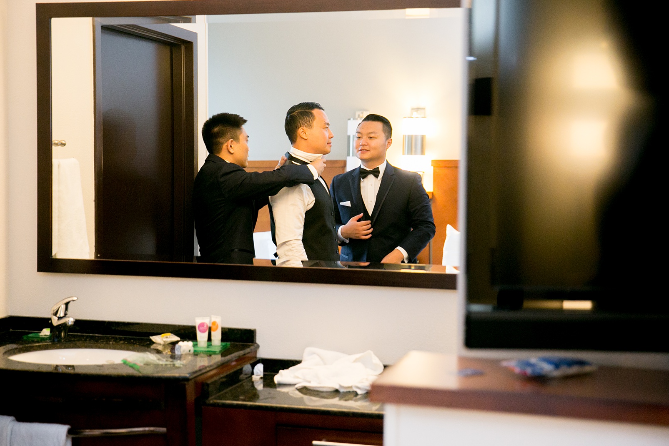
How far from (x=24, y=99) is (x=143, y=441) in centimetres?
142

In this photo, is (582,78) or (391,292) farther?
(391,292)

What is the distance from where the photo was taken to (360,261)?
2116 mm

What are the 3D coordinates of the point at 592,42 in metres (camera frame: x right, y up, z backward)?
(0.39, 0.28, -0.93)

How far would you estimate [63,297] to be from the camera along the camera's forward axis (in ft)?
7.85

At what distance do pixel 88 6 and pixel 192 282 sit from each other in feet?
3.60

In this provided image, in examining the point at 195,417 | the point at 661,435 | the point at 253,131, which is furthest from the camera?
the point at 253,131

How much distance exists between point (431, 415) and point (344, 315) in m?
1.29

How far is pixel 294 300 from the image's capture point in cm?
220

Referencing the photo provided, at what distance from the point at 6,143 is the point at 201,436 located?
141 centimetres

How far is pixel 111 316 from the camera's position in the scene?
7.74 feet

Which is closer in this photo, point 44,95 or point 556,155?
point 556,155

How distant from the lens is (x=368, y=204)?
212 cm

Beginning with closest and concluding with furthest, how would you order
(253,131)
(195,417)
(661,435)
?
(661,435) → (195,417) → (253,131)

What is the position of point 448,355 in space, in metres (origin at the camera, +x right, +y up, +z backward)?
(0.19, -0.22, -1.02)

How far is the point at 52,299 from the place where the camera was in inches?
94.8

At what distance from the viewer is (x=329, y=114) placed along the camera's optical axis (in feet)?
6.84

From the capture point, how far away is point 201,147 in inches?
87.5

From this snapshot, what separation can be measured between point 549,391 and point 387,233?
1.29 metres

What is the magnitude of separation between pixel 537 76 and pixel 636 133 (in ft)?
0.55

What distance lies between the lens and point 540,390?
2.72 feet

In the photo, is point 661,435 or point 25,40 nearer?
point 661,435

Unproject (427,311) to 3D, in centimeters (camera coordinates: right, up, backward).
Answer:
(32, -30, -210)
